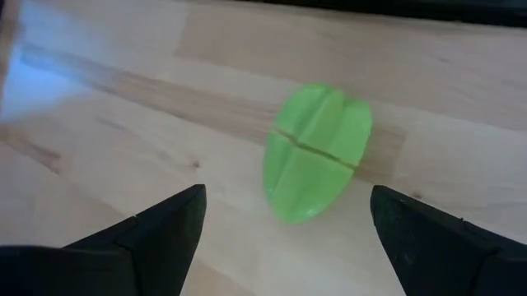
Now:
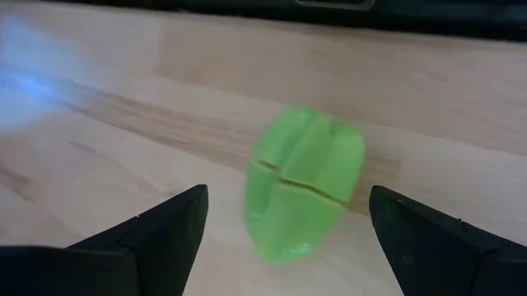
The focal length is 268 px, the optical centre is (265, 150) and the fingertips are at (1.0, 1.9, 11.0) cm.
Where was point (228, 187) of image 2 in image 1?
[247, 158]
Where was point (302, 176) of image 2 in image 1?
[316, 146]
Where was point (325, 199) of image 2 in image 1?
[337, 165]
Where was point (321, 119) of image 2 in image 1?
[335, 93]
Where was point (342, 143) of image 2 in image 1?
[352, 114]
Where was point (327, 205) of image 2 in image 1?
[338, 170]
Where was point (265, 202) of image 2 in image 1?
[281, 169]
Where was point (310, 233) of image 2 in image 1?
[322, 195]
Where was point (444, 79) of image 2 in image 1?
[447, 61]
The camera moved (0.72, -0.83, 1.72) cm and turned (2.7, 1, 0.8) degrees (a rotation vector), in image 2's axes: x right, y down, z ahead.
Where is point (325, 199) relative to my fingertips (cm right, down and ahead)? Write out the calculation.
Same point in image 1: (337, 165)
Lens distortion: small
With the camera's turn undone = (337, 165) rotated by (-2.7, -1, -0.8) degrees = (333, 177)
Parallax in y = 177 - 199 = -22 px
Pixels from centre = 177 - 150 = 27 px
Depth = (focal length * move down - pixels from centre * move ahead) / parallax = (268 * (-0.83) - 27 * 1.72) / (-22) = (-222.44 - 46.44) / (-22) = -268.88 / (-22) = 12.2 cm
Right of the camera = (x - centre x) * depth / focal length = (325 - 265) * 12.2 / 268 = 2.7 cm
Down from the camera = (y - centre y) * depth / focal length = (199 - 150) * 12.2 / 268 = 2.2 cm
Offset = (right, down, depth) - fingertips = (2.7, 2.2, 12.2) - (1.0, 1.9, 11.0) = (1.7, 0.3, 1.2) cm
Between the fingers? maybe
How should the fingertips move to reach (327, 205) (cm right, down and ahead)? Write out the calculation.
Same point in image 1: (338, 170)
Lens distortion: small
With the camera's turn undone = (338, 170) rotated by (-2.7, -1, -0.8) degrees = (334, 182)
Parallax in y = 182 - 205 = -23 px
Pixels from centre = 182 - 150 = 32 px
Depth = (focal length * move down - pixels from centre * move ahead) / parallax = (268 * (-0.83) - 32 * 1.72) / (-23) = (-222.44 - 55.04) / (-23) = -277.48 / (-23) = 12.1 cm
Right of the camera = (x - centre x) * depth / focal length = (327 - 265) * 12.1 / 268 = 2.8 cm
Down from the camera = (y - centre y) * depth / focal length = (205 - 150) * 12.1 / 268 = 2.5 cm
Offset = (right, down, depth) - fingertips = (2.8, 2.5, 12.1) - (1.0, 1.9, 11.0) = (1.8, 0.6, 1.1) cm
Between the fingers? maybe
